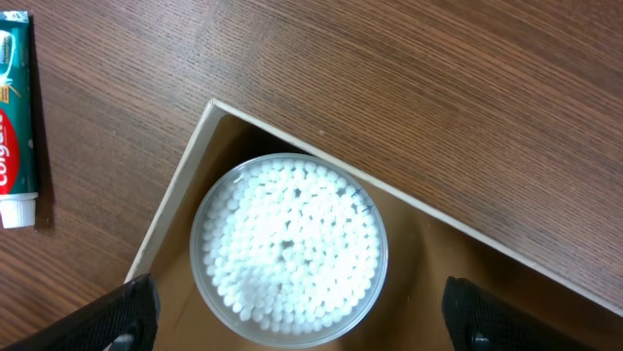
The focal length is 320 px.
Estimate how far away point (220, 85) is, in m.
0.21
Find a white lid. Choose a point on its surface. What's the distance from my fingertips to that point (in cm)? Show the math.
Where the fingertips would meet: at (307, 290), depth ≈ 9.5 cm
White lid: at (16, 209), depth ≈ 20.5 cm
Forward = object depth − fingertip depth = 20.5 − 9.5 = 11.0 cm
Right of the fingertips ≈ -19.2 cm
Down from the fingertips ≈ -1.2 cm
Distance = √(forward² + right² + down²) = √(11.0² + (-19.2)² + (-1.2)²) = 22.2 cm
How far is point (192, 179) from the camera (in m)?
0.21
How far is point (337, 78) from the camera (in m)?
0.20
